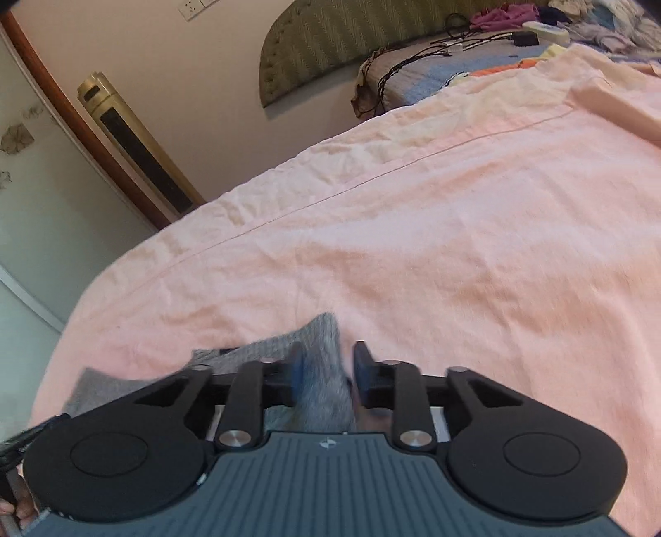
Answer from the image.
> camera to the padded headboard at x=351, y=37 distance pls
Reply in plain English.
It's 814 mm away.
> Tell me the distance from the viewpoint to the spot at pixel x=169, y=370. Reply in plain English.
The depth is 235 mm.
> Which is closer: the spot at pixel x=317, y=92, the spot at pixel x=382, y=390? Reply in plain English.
It looks like the spot at pixel x=382, y=390 is nearer.
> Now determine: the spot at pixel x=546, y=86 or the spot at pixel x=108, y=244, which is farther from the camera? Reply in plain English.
Looks like the spot at pixel x=108, y=244.
